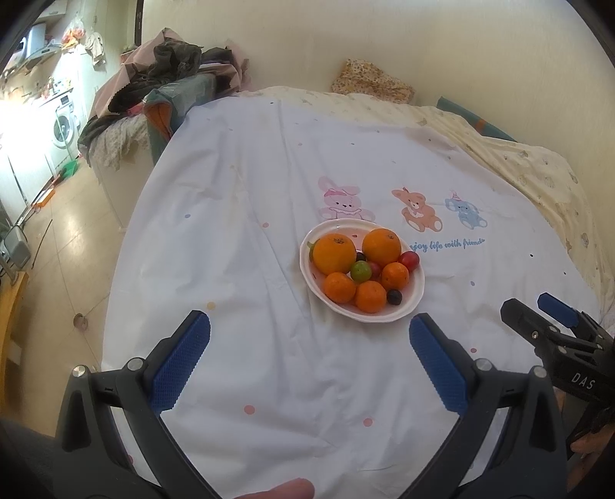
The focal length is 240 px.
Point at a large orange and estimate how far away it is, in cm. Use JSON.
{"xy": [334, 253], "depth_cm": 31.7}
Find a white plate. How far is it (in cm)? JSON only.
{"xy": [351, 227], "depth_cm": 40.6}
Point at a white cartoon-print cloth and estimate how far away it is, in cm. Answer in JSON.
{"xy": [295, 389], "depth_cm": 21.7}
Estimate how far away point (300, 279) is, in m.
0.321
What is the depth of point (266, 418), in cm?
18.4
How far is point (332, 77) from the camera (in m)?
1.335
